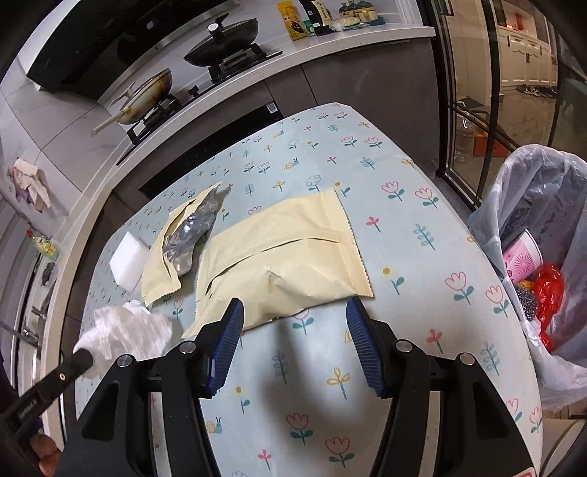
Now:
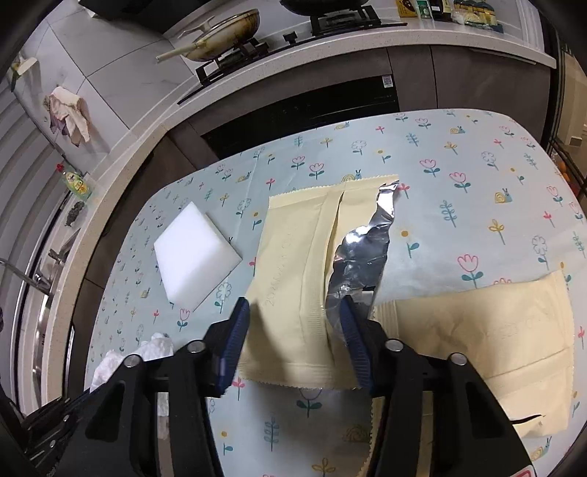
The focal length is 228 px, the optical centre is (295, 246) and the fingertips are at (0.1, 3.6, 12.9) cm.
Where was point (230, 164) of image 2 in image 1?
[152, 204]
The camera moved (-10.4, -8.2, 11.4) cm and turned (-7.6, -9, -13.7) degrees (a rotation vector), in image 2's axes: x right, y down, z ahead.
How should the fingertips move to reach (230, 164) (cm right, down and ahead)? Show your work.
Same point in image 1: (152, 204)
Lens distortion: too large to triangulate
Depth by eye: about 30.1 cm
Right of the camera: about -9.1 cm
Down from the camera: about -11.7 cm
Offset = (right, down, depth) - fingertips = (-9.1, -11.7, 30.1) - (0.1, 3.6, 12.9) = (-9.2, -15.3, 17.2) cm
Between the fingers? no
